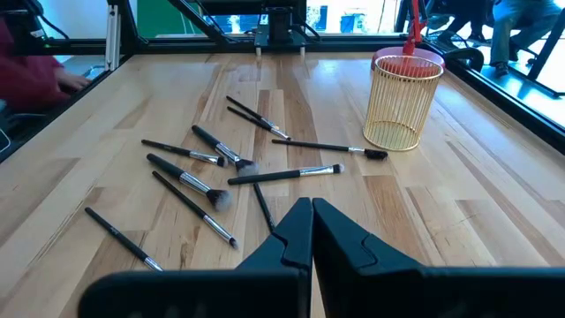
**Question:** For the next grasp on the silver ferrule at (189, 180), shift left or shift right?
**Answer:** left

**Question:** What forward distance along the gripper's pointing direction separates the fingertips from the small pale-tipped brush at (338, 168)? (Unit: millimeters)
**Answer:** 220 millimeters

**Question:** how far left or right do the fingers have to go to be in line with the small pale-tipped brush at (338, 168)
(Unit: millimeters)
**Answer:** right 48 millimeters

**Question:** how far forward along the tool axis is the silver ferrule at (189, 180) relative to the finger tips
(Unit: millimeters)
**Answer:** 188 millimeters

